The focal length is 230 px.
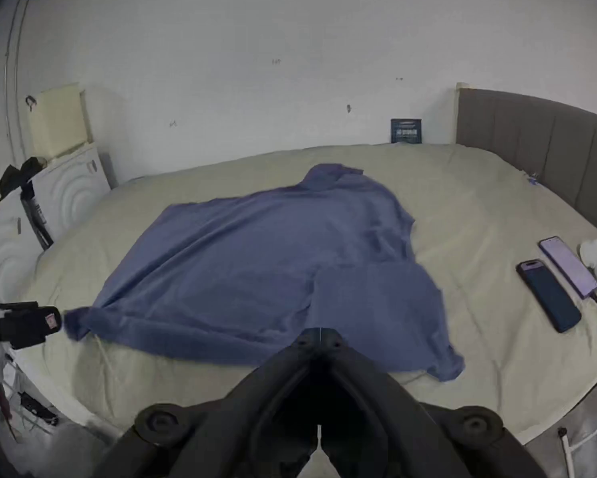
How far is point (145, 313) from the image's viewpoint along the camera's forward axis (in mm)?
306

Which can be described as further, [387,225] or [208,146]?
[208,146]

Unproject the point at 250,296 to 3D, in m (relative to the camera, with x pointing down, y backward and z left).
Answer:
(0.083, -0.322, 0.071)

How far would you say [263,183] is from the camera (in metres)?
0.70

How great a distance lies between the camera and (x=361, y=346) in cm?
23.0

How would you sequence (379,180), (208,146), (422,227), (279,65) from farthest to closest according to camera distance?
(208,146) > (279,65) > (379,180) > (422,227)

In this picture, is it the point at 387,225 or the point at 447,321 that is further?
the point at 387,225

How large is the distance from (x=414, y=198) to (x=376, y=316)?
1.154 ft

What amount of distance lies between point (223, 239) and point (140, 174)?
129.8cm

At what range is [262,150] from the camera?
1150 mm

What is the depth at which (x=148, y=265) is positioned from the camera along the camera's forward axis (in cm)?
39.6

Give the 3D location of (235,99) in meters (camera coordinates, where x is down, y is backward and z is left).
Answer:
(-0.708, -1.001, 0.340)

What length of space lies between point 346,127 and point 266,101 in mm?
433

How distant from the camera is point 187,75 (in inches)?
36.38

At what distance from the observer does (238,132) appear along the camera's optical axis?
1.10 m

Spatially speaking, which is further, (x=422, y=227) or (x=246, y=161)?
(x=246, y=161)

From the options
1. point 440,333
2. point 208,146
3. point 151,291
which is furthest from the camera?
point 208,146

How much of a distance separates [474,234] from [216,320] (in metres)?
0.47

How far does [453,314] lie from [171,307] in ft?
1.33

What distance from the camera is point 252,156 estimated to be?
3.606 feet

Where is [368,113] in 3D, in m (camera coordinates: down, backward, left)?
(-0.638, -0.997, -0.345)

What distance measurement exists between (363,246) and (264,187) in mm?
400

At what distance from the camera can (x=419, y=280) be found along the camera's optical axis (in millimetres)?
287
